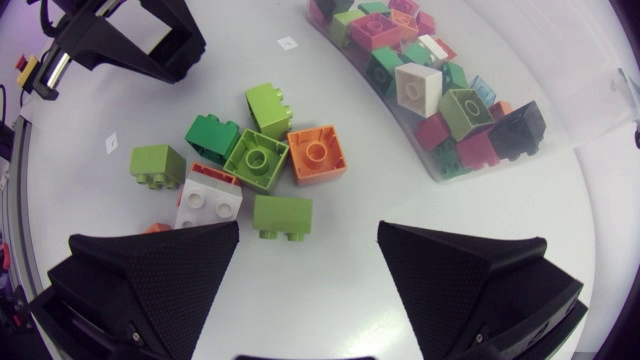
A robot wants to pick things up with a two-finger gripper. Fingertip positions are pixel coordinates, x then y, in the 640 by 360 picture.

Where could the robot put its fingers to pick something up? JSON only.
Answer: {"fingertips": [[162, 219], [164, 132]]}

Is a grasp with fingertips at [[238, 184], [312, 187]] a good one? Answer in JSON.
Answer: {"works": false, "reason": "slips"}

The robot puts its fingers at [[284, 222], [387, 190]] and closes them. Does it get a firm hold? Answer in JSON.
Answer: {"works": false, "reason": "finger_hits_object"}

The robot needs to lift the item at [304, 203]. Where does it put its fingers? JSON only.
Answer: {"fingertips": [[282, 256], [285, 187]]}

